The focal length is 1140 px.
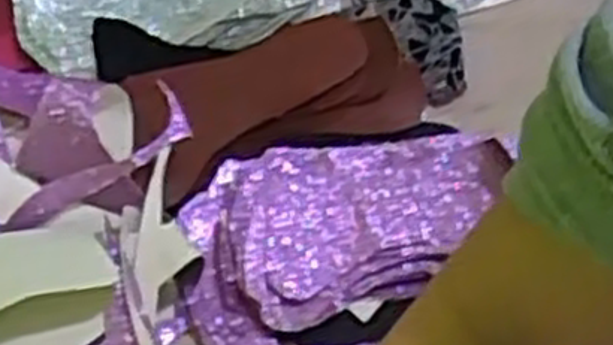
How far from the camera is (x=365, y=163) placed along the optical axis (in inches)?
25.85

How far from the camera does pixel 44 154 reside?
0.62 meters

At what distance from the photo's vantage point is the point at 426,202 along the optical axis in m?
0.63

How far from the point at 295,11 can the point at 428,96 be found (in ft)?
0.34

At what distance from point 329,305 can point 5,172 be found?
20.3 centimetres

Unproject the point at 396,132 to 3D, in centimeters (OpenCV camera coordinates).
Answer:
(5.5, -2.5, 69.2)

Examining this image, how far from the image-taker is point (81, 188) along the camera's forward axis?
2.053ft

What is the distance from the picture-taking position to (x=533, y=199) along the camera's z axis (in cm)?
37.6

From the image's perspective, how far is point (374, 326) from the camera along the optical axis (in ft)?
2.05

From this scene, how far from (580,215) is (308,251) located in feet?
0.92

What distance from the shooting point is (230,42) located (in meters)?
0.74

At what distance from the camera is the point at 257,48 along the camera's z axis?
0.70 m

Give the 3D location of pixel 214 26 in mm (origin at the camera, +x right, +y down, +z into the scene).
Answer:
(-60, -95, 732)

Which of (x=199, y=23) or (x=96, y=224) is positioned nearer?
(x=96, y=224)

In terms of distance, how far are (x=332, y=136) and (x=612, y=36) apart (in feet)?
1.12

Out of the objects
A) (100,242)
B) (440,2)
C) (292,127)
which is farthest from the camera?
(440,2)

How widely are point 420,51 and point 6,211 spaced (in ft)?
0.94

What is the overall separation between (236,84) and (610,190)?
39.3 cm

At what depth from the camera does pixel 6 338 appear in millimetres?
567

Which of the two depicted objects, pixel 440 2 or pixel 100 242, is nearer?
pixel 100 242

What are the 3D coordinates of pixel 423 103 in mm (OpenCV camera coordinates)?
(72, -43, 703)

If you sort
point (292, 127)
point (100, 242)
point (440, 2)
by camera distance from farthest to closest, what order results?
point (440, 2), point (292, 127), point (100, 242)
